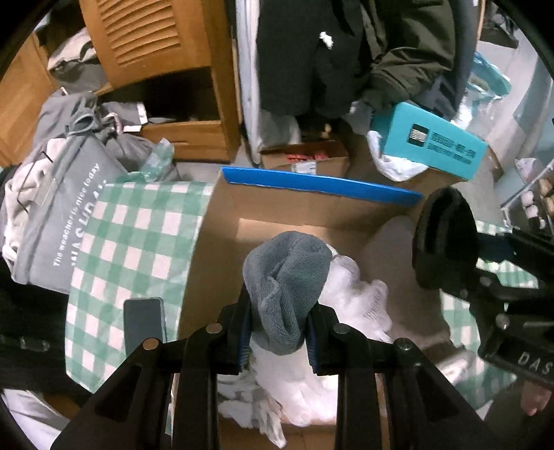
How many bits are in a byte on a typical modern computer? 8 bits
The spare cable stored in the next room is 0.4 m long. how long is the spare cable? 0.4 m
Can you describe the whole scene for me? A gripper is holding a bunched grey fabric item over an open cardboard box that has white items inside. The box sits on a green and white checked cloth, with a dark rectangular object lying to its left. Around it are a grey printed bag, a wooden cabinet with slatted doors, hanging dark clothes and a teal box.
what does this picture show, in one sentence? A black gripper holds a piece of grey fabric above an open cardboard box in a cluttered room.
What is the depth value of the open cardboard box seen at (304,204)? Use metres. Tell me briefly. It's roughly 0.248 m from the lens.
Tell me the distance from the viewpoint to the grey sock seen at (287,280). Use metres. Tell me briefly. 0.088 m.
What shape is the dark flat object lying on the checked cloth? It's rectangular.
